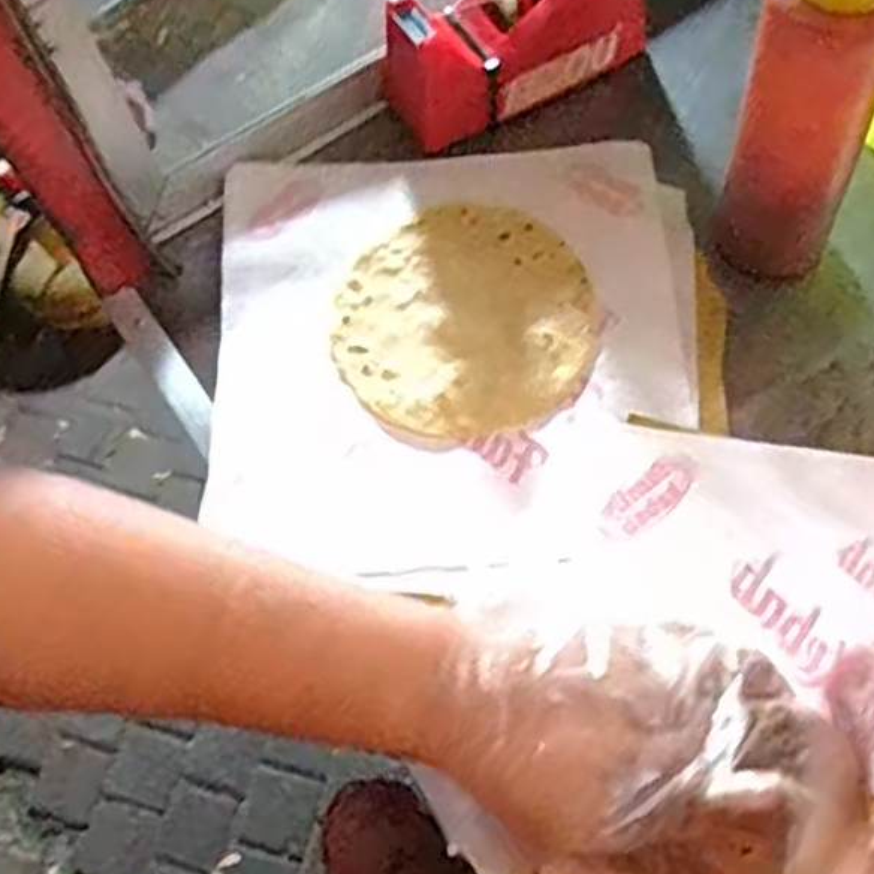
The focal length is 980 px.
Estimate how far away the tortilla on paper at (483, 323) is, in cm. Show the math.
Endpoints: (329, 327), (604, 327)
True size ≈ 15.1 cm
Apparent size = 604 − 329 = 275 px
Distance from the camera = focal length × true size / apparent size = 980 × 15.1 / 275 = 53.8 cm
